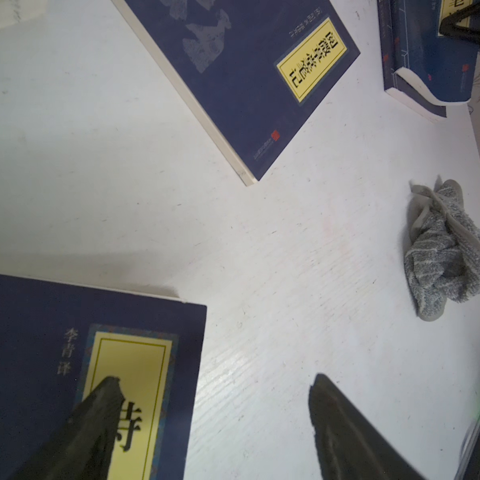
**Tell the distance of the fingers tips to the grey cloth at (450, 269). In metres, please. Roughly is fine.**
0.29 metres, roughly.

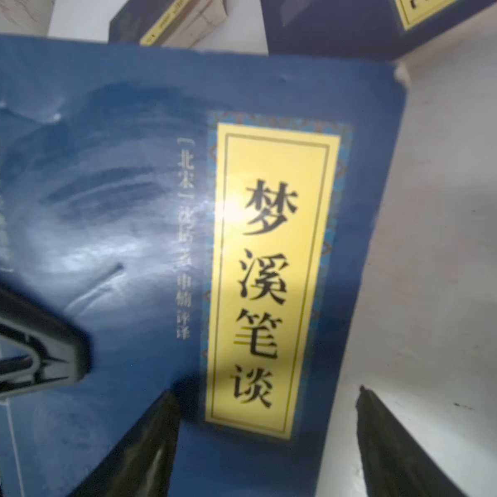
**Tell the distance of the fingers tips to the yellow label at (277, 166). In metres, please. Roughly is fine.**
0.07 metres, roughly.

